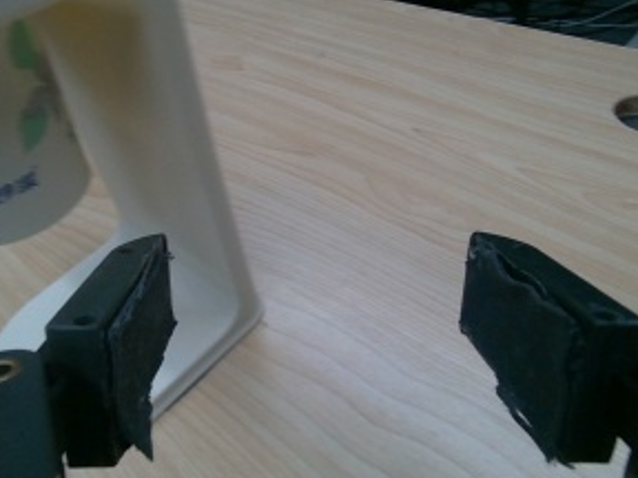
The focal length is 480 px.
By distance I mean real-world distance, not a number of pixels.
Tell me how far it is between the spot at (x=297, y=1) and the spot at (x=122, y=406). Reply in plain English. A straight line from the spot at (x=297, y=1) to the spot at (x=122, y=406) would be 53.0 cm long.
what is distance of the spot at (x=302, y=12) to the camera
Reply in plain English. From the lens, the spot at (x=302, y=12) is about 49.6 cm away.
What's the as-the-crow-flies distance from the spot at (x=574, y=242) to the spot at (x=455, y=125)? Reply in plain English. distance from the spot at (x=574, y=242) to the spot at (x=455, y=125) is roughly 12.0 cm
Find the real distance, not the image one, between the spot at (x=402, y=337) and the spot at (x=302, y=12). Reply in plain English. The distance of the spot at (x=402, y=337) from the spot at (x=302, y=12) is about 38.9 cm.
